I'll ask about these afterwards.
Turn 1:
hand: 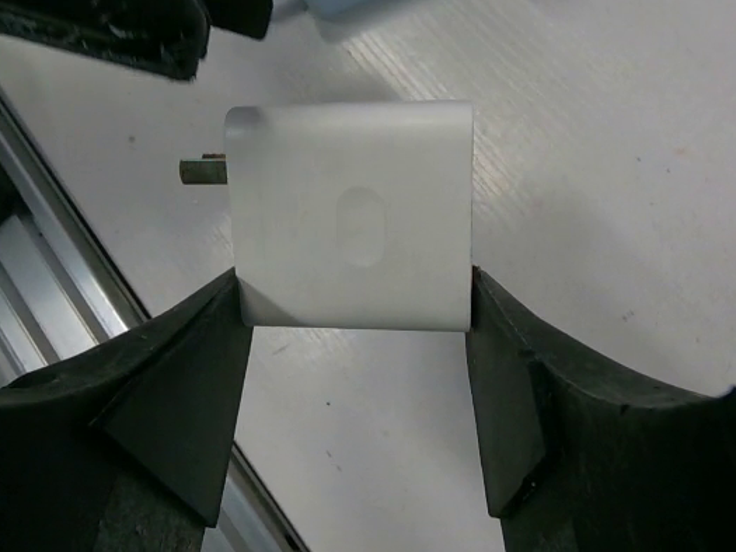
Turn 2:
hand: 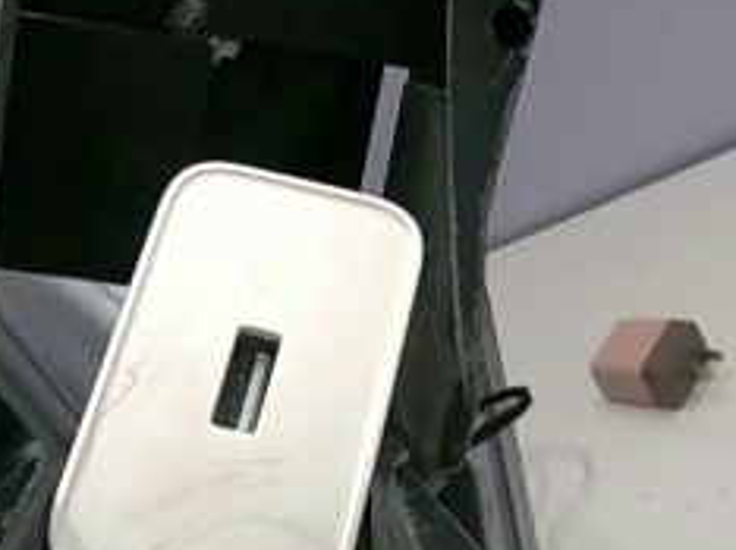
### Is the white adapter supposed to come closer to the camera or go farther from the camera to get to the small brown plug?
Farther.

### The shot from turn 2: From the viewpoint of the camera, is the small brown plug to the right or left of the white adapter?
Right.

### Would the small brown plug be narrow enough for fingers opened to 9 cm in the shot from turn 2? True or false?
True.

